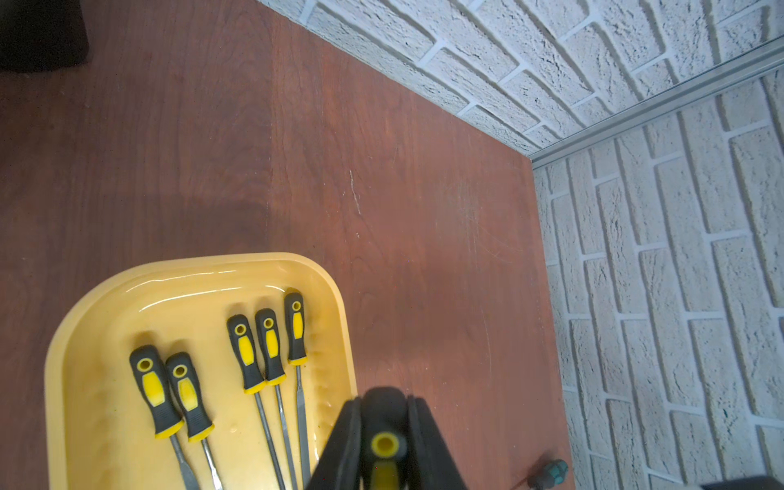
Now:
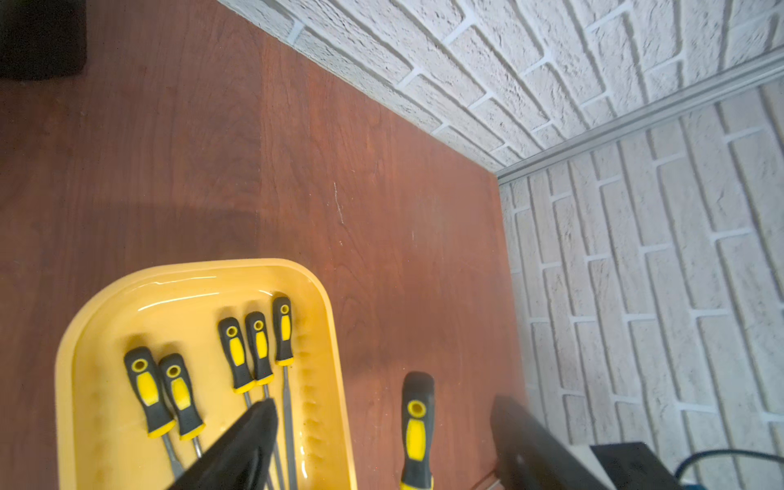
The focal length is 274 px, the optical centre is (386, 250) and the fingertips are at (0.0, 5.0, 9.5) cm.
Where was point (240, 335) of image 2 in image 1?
[250, 334]
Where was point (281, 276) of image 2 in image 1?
[293, 271]
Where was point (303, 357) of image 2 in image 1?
[316, 357]
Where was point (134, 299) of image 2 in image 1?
[138, 296]
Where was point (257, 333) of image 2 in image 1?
[267, 332]
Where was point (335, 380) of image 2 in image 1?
[349, 383]
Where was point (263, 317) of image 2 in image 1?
[274, 314]
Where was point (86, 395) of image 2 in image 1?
[90, 396]
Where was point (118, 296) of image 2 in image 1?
[112, 294]
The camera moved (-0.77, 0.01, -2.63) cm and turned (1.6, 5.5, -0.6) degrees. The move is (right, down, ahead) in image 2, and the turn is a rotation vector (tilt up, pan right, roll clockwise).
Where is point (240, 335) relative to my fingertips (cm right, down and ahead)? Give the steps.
Same point in image 1: (250, 334)
Lens distortion: small
With the camera's turn undone = (250, 334) rotated by (-1.6, -5.5, 0.6) degrees = (213, 346)
Parallax in x = 213 - 240 = -27 px
Pixels from centre = 213 - 386 = -173 px
Depth = (focal length · move right - pixels from centre · move ahead) / parallax = (274 · (-0.77) - (-173) · (-2.63)) / (-27) = (-210.98 - 454.99) / (-27) = -665.97 / (-27) = 24.7 cm
Right of the camera ≈ -13.1 cm
Down from the camera ≈ 7.2 cm
From the fingertips = (right, down, depth) - fingertips = (-13.1, 7.2, 24.7) - (0.0, 5.0, 9.5) = (-13.1, 2.2, 15.2) cm
If I closed now, would that point be between the fingertips? no
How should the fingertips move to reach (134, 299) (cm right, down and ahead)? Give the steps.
Same point in image 1: (138, 296)
Lens distortion: small
With the camera's turn undone = (138, 296) rotated by (-1.6, -5.5, 0.6) degrees = (83, 306)
Parallax in x = 83 - 134 = -51 px
Pixels from centre = 83 - 386 = -303 px
Depth = (focal length · move right - pixels from centre · move ahead) / parallax = (274 · (-0.77) - (-303) · (-2.63)) / (-51) = (-210.98 - 796.89) / (-51) = -1007.87 / (-51) = 19.8 cm
Right of the camera ≈ -18.3 cm
Down from the camera ≈ 3.3 cm
From the fingertips = (right, down, depth) - fingertips = (-18.3, 3.3, 19.8) - (0.0, 5.0, 9.5) = (-18.3, -1.7, 10.3) cm
If I closed now, would that point be between the fingertips? no
